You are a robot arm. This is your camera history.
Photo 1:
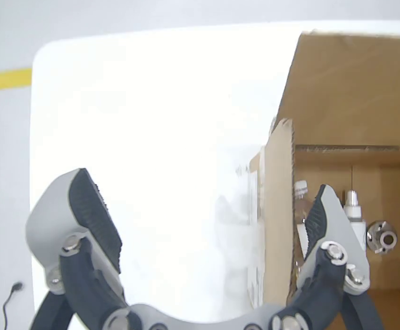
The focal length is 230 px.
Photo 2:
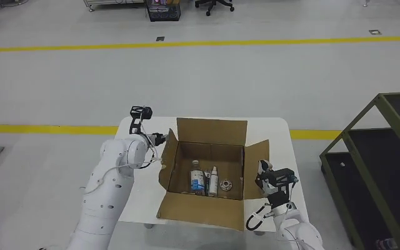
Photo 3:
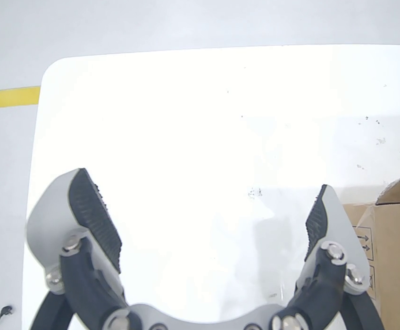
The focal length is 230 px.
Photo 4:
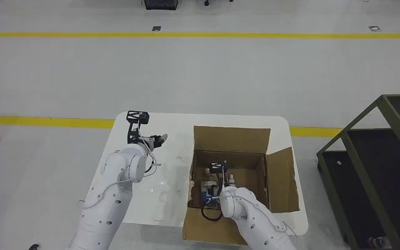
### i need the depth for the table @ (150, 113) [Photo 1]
Its depth is about 15.7 in.

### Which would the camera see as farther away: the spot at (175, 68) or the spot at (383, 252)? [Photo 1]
The spot at (175, 68) is further away.

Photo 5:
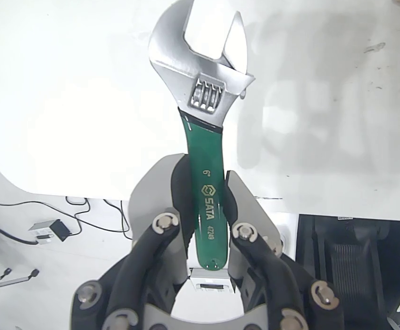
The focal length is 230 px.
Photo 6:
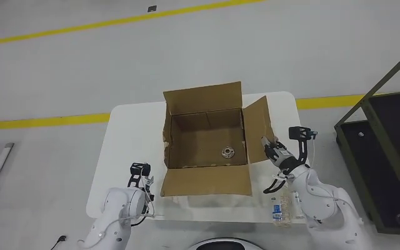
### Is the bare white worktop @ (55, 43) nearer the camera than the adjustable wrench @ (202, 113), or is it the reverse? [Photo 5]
The adjustable wrench is closer to the camera.

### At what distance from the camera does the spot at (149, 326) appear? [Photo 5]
It's roughly 2.3 in from the lens.

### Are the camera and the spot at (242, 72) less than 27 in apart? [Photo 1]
Yep.

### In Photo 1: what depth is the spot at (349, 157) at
Close to 11.3 in.

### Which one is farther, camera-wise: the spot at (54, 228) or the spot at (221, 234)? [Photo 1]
The spot at (221, 234) is farther.

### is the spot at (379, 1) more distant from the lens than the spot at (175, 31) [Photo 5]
Yep.

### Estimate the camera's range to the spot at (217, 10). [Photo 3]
Roughly 20.5 in from the viewpoint.

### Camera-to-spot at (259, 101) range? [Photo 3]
That's 16.9 in.

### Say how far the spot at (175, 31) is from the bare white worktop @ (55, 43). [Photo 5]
Just about 6.6 in.

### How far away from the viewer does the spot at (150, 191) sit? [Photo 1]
About 14.5 in.

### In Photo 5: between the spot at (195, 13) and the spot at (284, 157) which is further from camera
Probably the spot at (284, 157).

